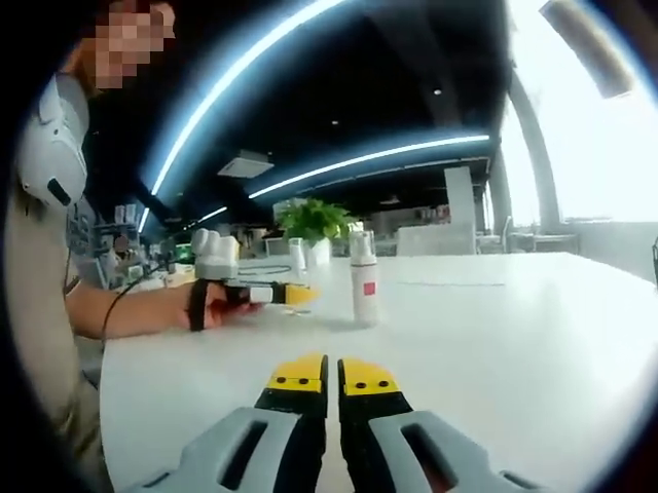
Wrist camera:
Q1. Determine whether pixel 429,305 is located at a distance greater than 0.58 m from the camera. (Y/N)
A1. N

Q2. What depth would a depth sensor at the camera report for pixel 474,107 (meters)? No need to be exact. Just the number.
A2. 2.2

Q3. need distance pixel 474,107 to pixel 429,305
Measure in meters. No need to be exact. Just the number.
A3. 3.5

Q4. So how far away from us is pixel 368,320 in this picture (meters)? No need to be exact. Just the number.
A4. 0.3

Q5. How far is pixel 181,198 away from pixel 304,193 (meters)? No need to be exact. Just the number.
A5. 3.2

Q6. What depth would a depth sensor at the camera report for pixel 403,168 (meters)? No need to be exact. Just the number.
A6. 4.4

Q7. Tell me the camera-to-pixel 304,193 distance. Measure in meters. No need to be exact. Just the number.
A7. 5.0

